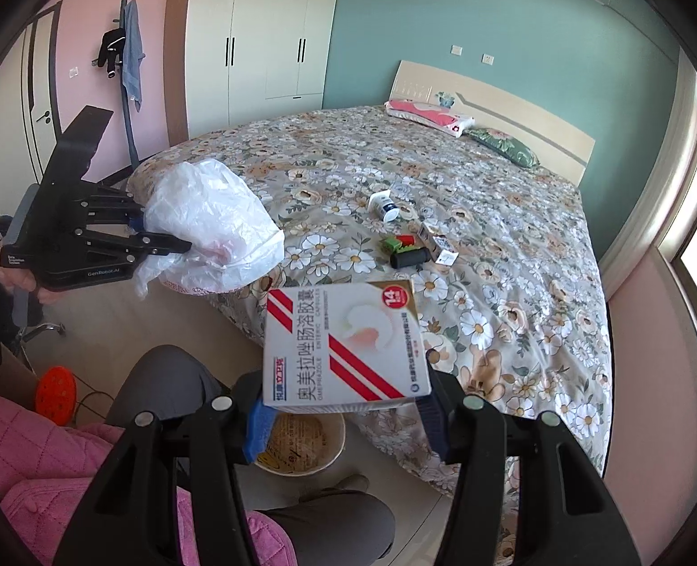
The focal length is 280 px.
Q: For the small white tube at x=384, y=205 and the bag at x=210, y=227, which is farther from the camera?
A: The small white tube
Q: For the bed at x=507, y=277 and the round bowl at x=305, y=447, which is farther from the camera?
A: The round bowl
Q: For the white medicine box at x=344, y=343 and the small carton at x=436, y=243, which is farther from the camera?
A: The small carton
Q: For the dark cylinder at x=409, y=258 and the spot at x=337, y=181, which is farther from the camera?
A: The spot at x=337, y=181
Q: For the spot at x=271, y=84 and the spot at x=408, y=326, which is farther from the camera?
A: The spot at x=271, y=84
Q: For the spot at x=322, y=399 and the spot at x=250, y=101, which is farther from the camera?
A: The spot at x=250, y=101
